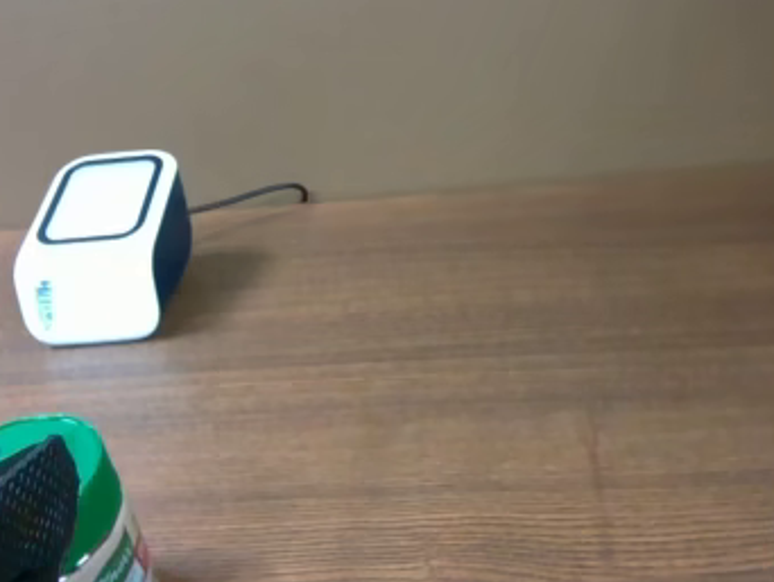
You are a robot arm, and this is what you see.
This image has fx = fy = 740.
From the jaws, how far left or right is the boxy white scanner? No need to be exact. Tell me briefly. About 21cm left, I think.
20cm forward along the gripper axis — would that still leave it short of the jar? Yes or no? no
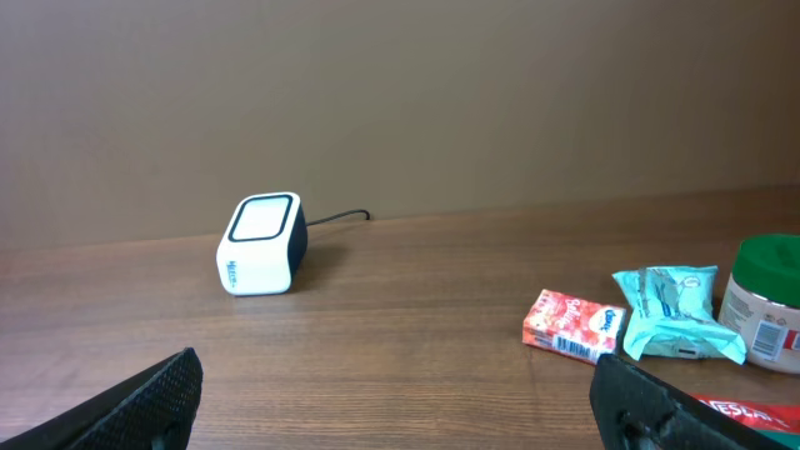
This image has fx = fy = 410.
From the jaws, how far left or right is the green packet near (673, 329)? No need to be exact. Tell me briefly. About 21cm right, I think.
30cm forward along the gripper axis — would that still leave it short of the boxy white scanner? Yes or no? yes
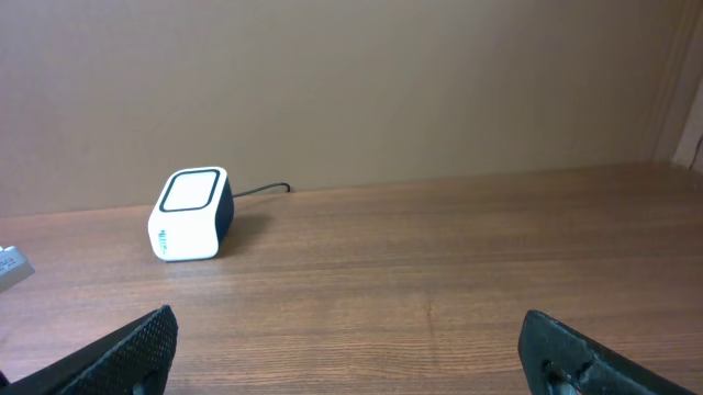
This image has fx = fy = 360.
From the jaws, how far left or right is the boxy white scanner? No need to be exact. Tell me briefly. About 20cm left, I think.
54cm forward along the gripper axis — would that still leave it short of the boxy white scanner? Yes or no? no
